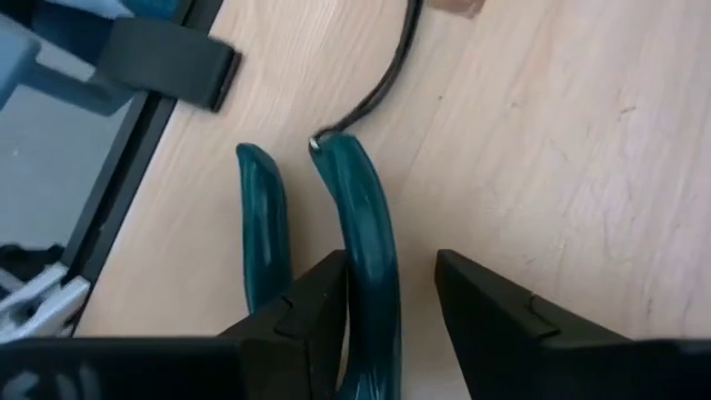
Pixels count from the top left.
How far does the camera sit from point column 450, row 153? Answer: It's roughly 109mm from the lens.
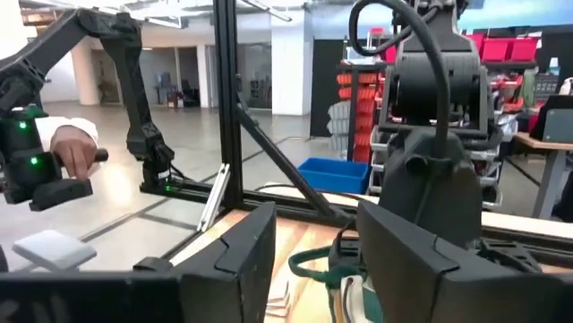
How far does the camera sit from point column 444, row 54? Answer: It's roughly 246mm from the lens.
